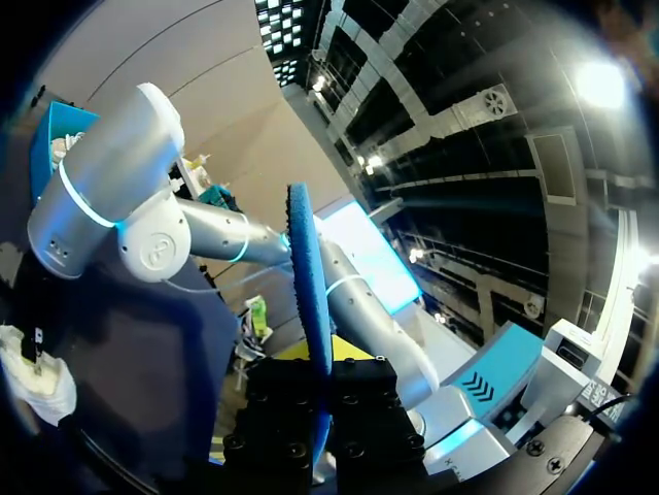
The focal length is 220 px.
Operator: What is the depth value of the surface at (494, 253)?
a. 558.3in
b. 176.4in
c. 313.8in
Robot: b. 176.4in
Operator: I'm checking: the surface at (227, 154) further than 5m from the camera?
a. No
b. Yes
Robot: a. No
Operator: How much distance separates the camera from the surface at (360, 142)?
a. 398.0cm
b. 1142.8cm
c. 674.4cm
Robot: c. 674.4cm
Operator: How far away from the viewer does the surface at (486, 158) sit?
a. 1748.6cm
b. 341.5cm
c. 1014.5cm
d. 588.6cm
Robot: b. 341.5cm
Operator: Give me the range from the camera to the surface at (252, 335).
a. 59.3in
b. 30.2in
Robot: a. 59.3in
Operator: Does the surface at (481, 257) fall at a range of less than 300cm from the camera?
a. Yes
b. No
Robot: b. No
